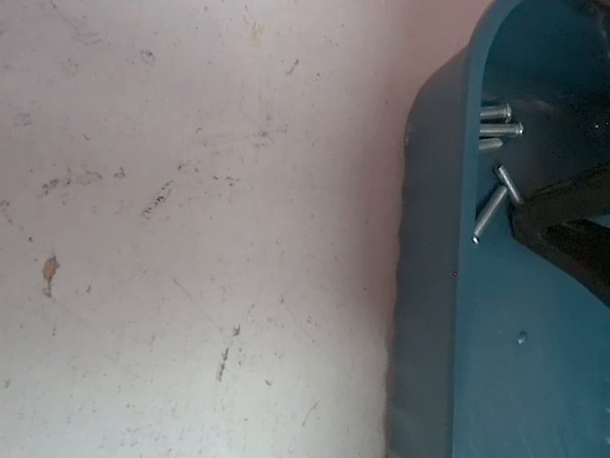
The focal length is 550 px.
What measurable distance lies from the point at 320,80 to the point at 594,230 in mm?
131

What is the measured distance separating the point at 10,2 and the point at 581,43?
199mm

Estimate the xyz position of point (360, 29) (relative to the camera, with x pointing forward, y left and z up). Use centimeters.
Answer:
(22.1, -2.4, 7.4)

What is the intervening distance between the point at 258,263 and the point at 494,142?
11.6 cm

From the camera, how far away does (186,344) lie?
191mm

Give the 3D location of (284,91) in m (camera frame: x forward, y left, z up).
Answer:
(0.209, 0.005, 0.047)

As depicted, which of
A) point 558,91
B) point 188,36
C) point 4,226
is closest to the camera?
point 4,226

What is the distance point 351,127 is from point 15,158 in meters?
0.11

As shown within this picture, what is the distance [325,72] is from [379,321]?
0.300 feet

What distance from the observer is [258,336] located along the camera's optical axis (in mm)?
199

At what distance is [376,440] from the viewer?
21.0 cm

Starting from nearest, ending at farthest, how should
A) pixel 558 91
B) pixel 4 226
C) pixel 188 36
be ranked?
pixel 4 226 < pixel 188 36 < pixel 558 91

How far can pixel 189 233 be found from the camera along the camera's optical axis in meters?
0.19

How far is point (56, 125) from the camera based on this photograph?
18.5 cm

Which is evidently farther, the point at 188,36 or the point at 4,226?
the point at 188,36

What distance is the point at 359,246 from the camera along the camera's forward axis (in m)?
0.21

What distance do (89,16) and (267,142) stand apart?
0.06 m

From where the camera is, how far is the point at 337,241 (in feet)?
0.69

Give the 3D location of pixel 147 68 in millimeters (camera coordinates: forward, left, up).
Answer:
(194, 47, 48)

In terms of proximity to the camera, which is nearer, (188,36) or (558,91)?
(188,36)

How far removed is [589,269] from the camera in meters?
0.21

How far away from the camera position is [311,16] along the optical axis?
0.21 metres
